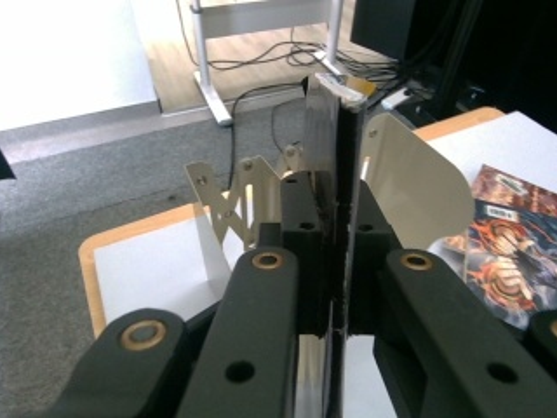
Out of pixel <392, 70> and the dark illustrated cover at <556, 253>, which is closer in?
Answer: The dark illustrated cover at <556, 253>
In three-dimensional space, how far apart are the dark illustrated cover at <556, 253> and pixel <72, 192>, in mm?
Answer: 1510 mm
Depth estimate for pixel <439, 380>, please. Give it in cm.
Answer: 5.3 cm
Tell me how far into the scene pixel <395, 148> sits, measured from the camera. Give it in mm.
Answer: 391 mm
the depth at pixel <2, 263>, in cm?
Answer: 122.4 cm
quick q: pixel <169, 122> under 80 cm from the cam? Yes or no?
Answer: No
